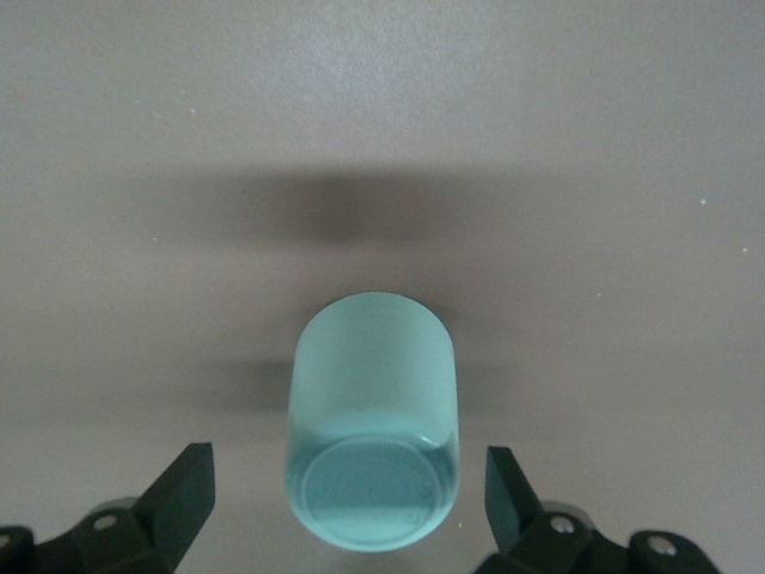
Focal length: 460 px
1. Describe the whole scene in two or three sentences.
A light teal, rounded cylindrical object that looks like a cup sits on a plain greyish surface. Two black gripper fingers reach in from the bottom left and bottom right corners. Soft shadows fall across the surface, and a few tiny pale specks are scattered on it.
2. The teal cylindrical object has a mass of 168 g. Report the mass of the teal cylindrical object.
The teal cylindrical object has a mass of 168 g.
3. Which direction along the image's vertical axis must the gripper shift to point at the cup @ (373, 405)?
Up
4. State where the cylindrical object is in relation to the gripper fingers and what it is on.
The cylindrical object is on the plain grey surface, between the two gripper fingers.
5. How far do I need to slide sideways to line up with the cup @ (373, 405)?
Right 0.007 meters
